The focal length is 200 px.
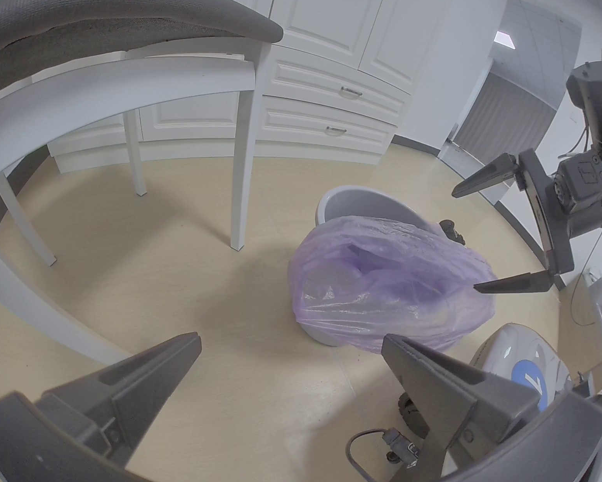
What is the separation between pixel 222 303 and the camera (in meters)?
0.374

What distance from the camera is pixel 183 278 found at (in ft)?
1.252

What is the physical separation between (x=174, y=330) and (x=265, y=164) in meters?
0.690

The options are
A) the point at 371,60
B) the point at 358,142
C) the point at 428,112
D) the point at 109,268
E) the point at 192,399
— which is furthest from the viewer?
the point at 428,112

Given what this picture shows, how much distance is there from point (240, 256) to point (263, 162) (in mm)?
497

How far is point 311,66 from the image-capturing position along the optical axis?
22.98 inches

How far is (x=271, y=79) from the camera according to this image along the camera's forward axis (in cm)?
57.9

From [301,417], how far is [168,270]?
390 millimetres

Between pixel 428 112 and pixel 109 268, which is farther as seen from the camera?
pixel 428 112

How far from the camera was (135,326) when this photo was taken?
28.5 centimetres

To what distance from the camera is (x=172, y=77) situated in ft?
0.385

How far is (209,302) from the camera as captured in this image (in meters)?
0.368

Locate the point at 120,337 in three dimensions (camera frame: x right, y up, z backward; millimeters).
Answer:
(-327, -180, -261)

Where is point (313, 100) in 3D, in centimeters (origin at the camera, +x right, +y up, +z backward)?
(5.7, 55.7, -69.5)

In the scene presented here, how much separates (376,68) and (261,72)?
2.541ft

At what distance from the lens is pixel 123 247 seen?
0.377m

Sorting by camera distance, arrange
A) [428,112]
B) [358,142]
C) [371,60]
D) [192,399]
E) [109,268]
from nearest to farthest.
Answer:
[192,399], [109,268], [371,60], [358,142], [428,112]

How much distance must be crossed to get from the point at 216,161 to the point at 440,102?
2.176 meters

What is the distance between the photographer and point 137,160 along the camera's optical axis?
42.2 cm

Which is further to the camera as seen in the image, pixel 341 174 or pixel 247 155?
pixel 341 174

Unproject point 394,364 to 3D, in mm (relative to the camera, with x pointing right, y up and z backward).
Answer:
(45, -58, -82)

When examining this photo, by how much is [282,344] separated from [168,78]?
415 millimetres

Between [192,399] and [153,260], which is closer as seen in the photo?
[192,399]
